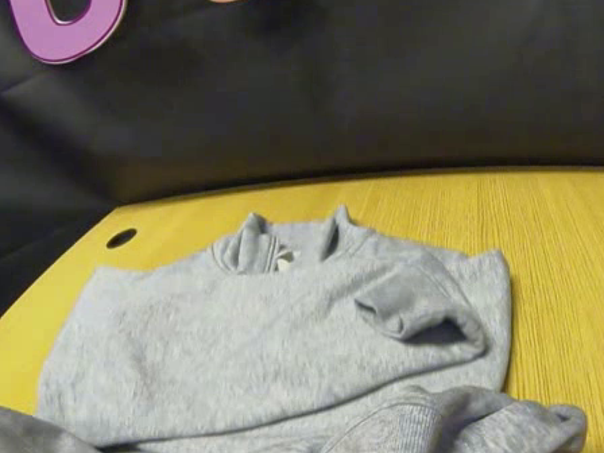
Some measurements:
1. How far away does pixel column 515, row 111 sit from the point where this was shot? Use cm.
Depth: 50.6 cm.
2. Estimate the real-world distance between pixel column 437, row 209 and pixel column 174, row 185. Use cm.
That's roughly 44.8 cm.
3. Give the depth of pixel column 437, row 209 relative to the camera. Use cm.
Estimated at 47.8 cm.
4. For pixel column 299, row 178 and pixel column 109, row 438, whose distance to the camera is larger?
Pixel column 299, row 178 is further away.
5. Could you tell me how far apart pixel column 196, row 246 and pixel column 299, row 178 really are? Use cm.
They're about 20.3 cm apart.
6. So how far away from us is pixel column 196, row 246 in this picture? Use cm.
About 55.0 cm.
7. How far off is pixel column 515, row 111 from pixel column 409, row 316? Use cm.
approx 40.0 cm
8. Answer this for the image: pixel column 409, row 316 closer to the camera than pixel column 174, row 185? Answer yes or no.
Yes
